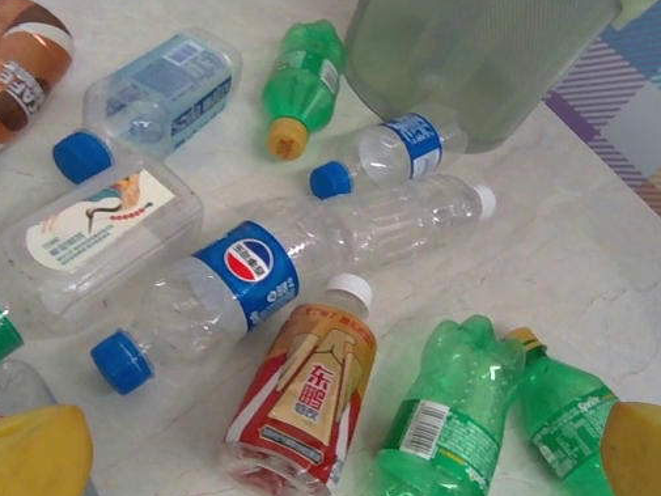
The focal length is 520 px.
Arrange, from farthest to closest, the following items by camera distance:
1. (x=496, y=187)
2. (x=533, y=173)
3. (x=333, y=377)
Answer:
(x=533, y=173) > (x=496, y=187) > (x=333, y=377)

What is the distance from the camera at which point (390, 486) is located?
266 millimetres

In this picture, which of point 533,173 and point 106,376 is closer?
point 106,376

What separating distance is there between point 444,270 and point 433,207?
74 mm

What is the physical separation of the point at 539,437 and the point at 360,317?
0.141m

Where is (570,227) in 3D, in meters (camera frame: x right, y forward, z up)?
(0.242, 0.511, 0.021)

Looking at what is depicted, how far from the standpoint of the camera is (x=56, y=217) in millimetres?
260

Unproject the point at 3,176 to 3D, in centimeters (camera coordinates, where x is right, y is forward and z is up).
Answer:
(-21.1, 33.2, 4.6)

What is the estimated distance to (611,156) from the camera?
2.256 feet

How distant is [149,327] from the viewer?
267mm

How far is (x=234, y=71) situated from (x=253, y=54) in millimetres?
112

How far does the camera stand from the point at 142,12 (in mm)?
483

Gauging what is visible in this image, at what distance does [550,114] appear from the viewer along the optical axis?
642 millimetres

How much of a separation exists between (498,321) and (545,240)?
12.7cm

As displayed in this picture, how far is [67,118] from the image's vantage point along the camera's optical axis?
37.8 cm

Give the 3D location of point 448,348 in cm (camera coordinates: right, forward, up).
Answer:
(7.1, 30.9, -6.1)

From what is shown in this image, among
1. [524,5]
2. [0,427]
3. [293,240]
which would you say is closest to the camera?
[0,427]

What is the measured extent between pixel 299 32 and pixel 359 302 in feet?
0.888

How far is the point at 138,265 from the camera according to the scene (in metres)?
0.278

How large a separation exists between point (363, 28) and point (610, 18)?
214mm

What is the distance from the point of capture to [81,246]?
257 mm

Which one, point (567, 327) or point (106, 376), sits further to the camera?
point (567, 327)

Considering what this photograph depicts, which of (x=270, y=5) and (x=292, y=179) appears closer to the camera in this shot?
(x=292, y=179)
